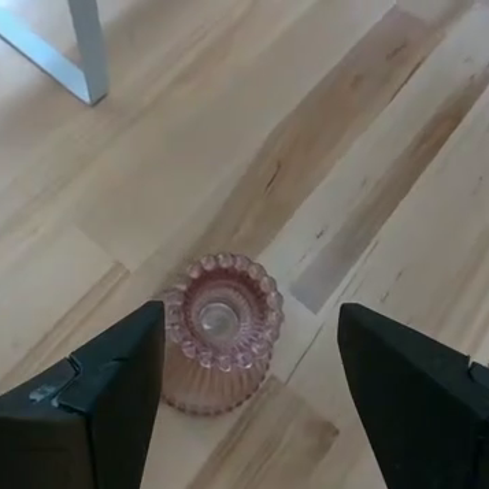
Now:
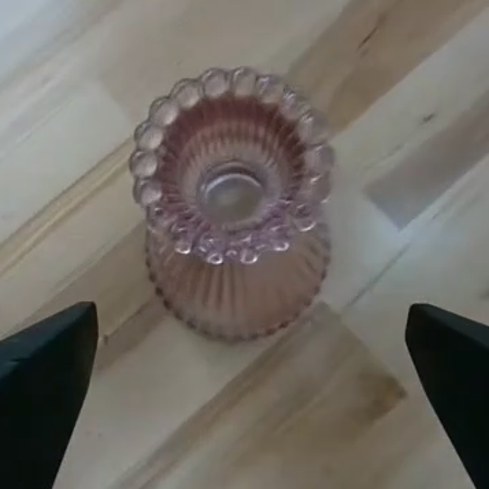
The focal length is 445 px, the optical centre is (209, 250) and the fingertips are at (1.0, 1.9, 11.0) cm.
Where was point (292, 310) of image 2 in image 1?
[254, 386]
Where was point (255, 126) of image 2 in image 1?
[232, 281]
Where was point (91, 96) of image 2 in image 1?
[72, 239]
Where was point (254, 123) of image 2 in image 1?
[231, 280]
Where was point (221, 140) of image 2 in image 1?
[213, 291]
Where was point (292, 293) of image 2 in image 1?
[256, 376]
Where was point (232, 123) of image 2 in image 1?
[219, 280]
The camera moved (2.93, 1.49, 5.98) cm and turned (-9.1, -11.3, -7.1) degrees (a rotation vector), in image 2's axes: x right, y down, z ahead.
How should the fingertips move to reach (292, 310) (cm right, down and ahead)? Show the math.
In image 1: (254, 386)
Lens distortion: small
Corrected for the turn = (254, 386) rotated by (9.1, 11.3, 7.1) degrees = (329, 325)
Disparity in x = 329 - 292 = 37 px
Pixels from centre = 329 - 209 = 120 px
Depth = (focal length * move right - pixels from centre * move ahead) / disparity = (445 * 2.93 - 120 * 5.98) / 37 = (1303.85 - 717.6) / 37 = 586.25 / 37 = 15.8 cm
Right of the camera = (x - centre x) * depth / focal length = (292 - 209) * 15.8 / 445 = 2.9 cm
Down from the camera = (y - centre y) * depth / focal length = (310 - 250) * 15.8 / 445 = 2.1 cm
From the fingertips = (right, down, depth) - fingertips = (2.9, 2.1, 15.8) - (1.0, 1.9, 11.0) = (1.9, 0.2, 4.8) cm
Would the fingertips close on that exact spot? no
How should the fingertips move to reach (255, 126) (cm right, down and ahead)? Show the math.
In image 1: (232, 281)
Lens distortion: small
Corrected for the turn = (232, 281) rotated by (9.1, 11.3, 7.1) degrees = (322, 218)
Disparity in y = 218 - 126 = 92 px
Pixels from centre = 218 - 250 = -32 px
Depth = (focal length * move down - pixels from centre * move ahead) / disparity = (445 * 1.49 - (-32) * 5.98) / 92 = (663.05 - (-191.36)) / 92 = 854.41 / 92 = 9.3 cm
Right of the camera = (x - centre x) * depth / focal length = (255 - 209) * 9.3 / 445 = 1.0 cm
Down from the camera = (y - centre y) * depth / focal length = (126 - 250) * 9.3 / 445 = -2.6 cm
From the fingertips = (right, down, depth) - fingertips = (1.0, -2.6, 9.3) - (1.0, 1.9, 11.0) = (0.0, -4.5, -1.7) cm
Would the fingertips close on that exact spot? no
